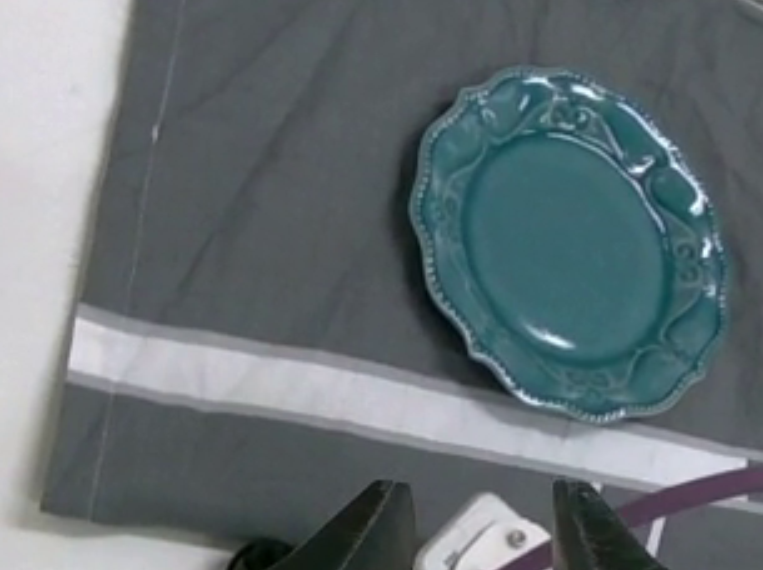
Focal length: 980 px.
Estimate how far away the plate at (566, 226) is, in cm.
53.1
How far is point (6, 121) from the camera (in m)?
0.419
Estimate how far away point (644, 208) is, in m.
0.581
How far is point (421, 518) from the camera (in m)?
0.470
